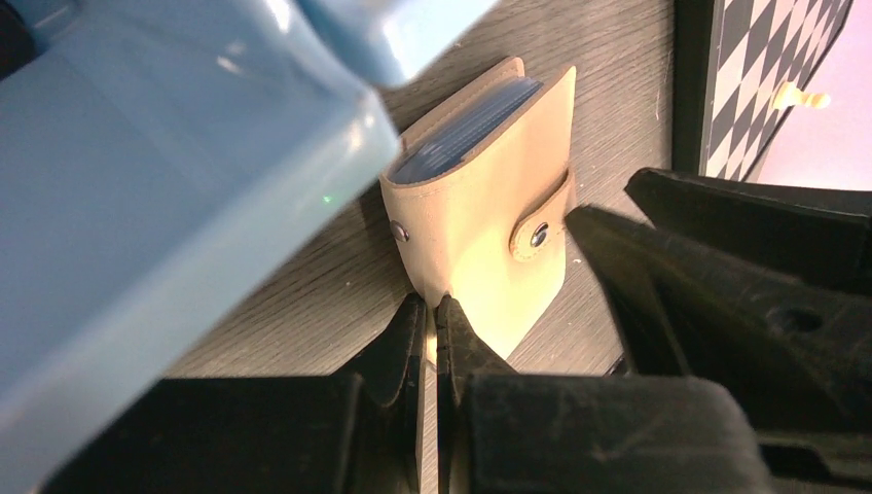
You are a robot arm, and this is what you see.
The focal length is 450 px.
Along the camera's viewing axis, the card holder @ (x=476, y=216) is 13 centimetres out.
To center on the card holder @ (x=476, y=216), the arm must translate right.
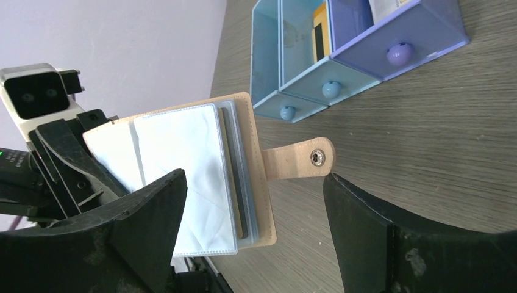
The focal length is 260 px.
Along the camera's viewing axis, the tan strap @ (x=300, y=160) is 16 centimetres out.
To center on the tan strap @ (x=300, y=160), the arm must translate right.
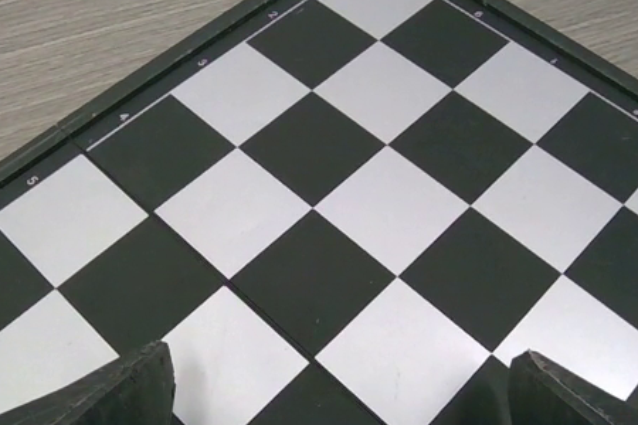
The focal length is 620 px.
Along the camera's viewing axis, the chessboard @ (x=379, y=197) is 20 centimetres out.
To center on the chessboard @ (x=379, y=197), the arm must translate right.
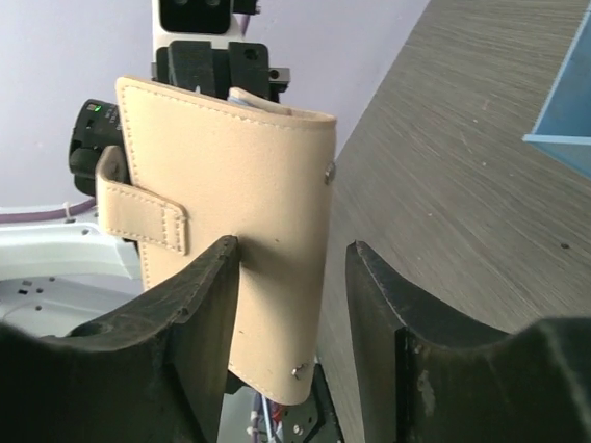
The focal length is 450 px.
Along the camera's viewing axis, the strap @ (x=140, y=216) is 16 centimetres out.
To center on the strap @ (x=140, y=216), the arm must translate left.
